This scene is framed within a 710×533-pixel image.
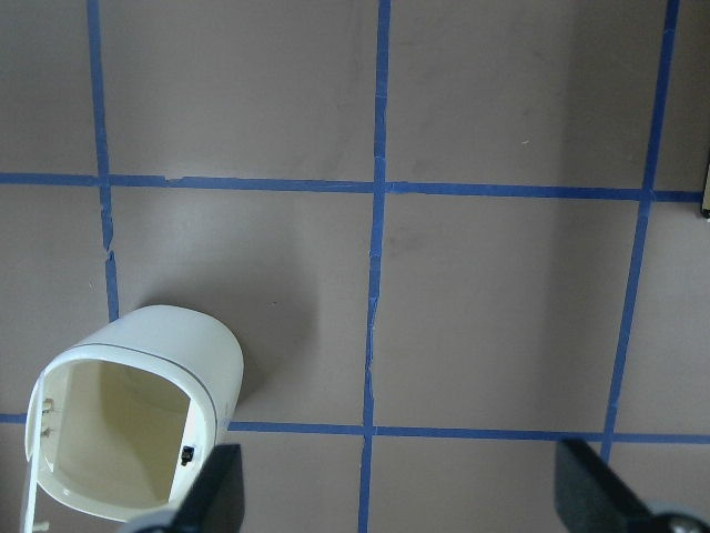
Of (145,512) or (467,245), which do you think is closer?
(145,512)

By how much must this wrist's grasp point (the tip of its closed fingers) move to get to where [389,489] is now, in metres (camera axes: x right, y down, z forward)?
(0.021, 0.167, 0.361)

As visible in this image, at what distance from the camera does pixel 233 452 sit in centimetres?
13.9

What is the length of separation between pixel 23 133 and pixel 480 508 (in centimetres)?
55.4

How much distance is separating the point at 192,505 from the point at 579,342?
0.443 m

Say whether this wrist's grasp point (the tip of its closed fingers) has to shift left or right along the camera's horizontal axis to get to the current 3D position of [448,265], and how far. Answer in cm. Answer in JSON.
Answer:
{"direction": "right", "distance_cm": 7.1}

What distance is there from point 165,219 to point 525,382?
1.200 feet

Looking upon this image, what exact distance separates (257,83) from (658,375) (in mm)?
453

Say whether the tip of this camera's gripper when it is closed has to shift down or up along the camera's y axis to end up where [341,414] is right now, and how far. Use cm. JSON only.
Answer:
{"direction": "down", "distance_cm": 8.6}

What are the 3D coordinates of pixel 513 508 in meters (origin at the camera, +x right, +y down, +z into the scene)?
(0.159, 0.246, 0.525)

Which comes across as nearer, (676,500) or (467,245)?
(467,245)

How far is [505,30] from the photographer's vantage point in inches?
16.51

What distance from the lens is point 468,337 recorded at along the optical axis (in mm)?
482

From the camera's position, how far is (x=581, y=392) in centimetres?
49.4

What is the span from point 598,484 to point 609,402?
42.8 centimetres

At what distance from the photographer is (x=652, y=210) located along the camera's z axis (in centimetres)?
45.2

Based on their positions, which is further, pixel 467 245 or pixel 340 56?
pixel 467 245

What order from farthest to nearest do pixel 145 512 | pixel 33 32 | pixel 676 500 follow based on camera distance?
pixel 676 500 > pixel 33 32 > pixel 145 512

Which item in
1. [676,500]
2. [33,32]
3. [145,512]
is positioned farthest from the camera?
[676,500]

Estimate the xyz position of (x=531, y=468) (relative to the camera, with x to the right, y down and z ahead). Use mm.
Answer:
(174, 201, 514)

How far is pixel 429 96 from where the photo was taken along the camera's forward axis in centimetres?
43.2

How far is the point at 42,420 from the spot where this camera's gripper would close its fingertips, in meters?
0.305

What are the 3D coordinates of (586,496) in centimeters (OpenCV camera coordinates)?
(5.6, 5.6, 12.5)

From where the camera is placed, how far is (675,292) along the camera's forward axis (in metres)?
0.469

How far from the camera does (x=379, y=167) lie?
1.465 ft

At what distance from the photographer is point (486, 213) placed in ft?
1.493

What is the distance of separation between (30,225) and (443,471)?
1.486 feet
